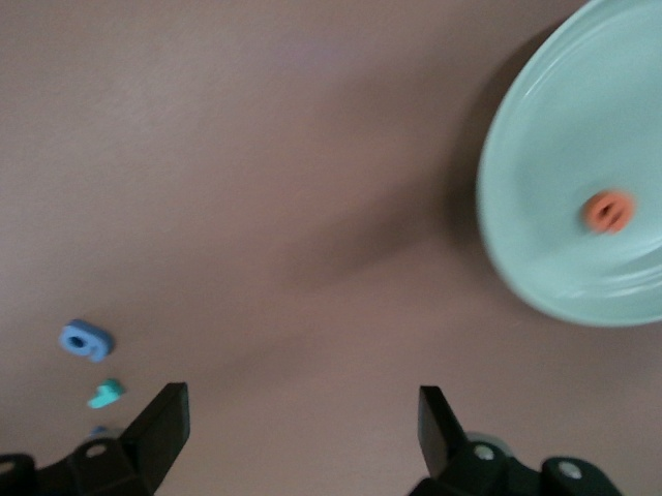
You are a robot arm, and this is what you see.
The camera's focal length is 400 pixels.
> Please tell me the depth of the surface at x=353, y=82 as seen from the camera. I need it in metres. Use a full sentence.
The surface at x=353, y=82 is at a depth of 0.224 m.
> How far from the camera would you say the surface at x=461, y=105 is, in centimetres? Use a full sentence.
The surface at x=461, y=105 appears at a camera distance of 22.8 cm.
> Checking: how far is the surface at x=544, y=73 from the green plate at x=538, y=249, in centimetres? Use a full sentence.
The distance separating the surface at x=544, y=73 and the green plate at x=538, y=249 is roughly 10.5 cm.
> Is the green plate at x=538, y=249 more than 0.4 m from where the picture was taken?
no
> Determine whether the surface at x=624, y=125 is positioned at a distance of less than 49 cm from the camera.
yes
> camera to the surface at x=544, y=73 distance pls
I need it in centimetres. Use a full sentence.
The camera sees the surface at x=544, y=73 at a depth of 21.2 cm.
